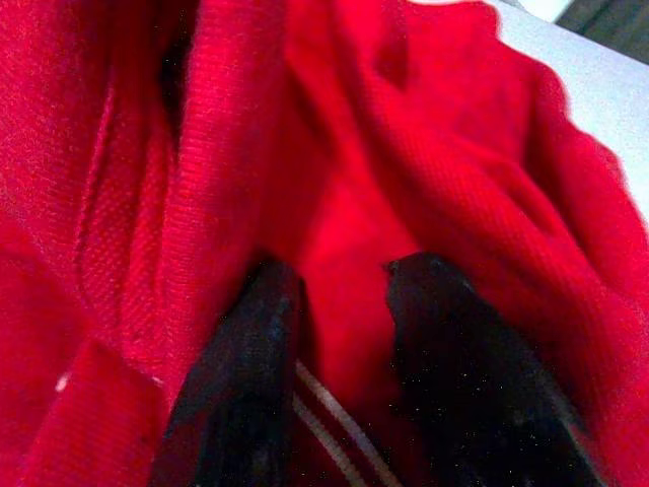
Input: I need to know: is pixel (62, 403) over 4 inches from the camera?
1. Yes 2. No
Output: 2
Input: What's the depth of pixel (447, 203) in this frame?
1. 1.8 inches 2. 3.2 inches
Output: 2
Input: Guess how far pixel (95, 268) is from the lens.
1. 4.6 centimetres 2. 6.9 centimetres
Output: 2
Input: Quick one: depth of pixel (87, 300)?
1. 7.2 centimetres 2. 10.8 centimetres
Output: 1
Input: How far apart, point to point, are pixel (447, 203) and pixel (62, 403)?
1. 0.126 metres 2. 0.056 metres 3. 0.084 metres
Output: 3
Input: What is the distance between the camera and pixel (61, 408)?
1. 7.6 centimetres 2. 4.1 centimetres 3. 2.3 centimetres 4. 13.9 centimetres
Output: 1
